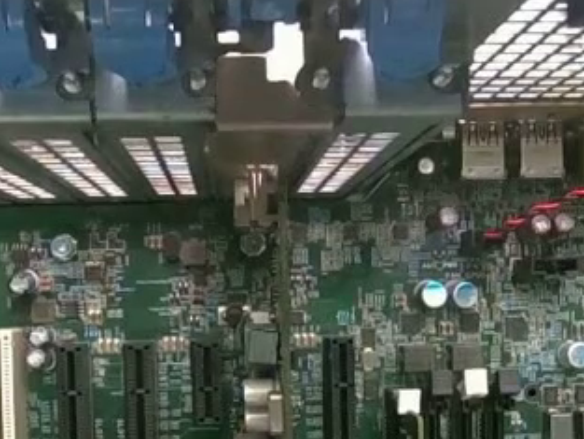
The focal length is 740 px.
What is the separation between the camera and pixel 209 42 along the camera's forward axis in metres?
0.12

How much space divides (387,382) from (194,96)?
0.442 ft

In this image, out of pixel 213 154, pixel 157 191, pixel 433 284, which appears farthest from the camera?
pixel 433 284

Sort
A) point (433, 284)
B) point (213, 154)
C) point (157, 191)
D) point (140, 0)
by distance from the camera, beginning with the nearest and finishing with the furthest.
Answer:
1. point (140, 0)
2. point (213, 154)
3. point (157, 191)
4. point (433, 284)

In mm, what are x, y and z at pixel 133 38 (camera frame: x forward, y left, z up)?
(111, 23, 26)

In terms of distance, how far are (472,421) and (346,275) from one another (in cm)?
6.0

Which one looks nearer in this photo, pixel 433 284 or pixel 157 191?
pixel 157 191

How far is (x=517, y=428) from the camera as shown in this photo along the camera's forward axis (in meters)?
0.23

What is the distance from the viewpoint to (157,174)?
180mm

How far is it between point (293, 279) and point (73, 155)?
0.10m

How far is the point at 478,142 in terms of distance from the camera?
8.73 inches

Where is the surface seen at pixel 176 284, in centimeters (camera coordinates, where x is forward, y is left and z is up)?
(22.6, 3.6, -2.0)

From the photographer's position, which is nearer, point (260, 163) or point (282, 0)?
point (282, 0)

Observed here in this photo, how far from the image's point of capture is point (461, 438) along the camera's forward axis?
0.23m

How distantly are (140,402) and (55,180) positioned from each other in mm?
76

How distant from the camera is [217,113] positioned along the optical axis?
0.410 feet

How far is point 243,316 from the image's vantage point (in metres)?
0.23

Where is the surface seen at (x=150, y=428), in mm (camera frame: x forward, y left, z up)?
(218, 43, -64)

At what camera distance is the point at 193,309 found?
0.741 feet

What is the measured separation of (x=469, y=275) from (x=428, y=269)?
0.044 ft

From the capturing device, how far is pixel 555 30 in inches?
5.92

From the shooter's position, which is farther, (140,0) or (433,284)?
(433,284)

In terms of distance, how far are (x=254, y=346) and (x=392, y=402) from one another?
8.0cm
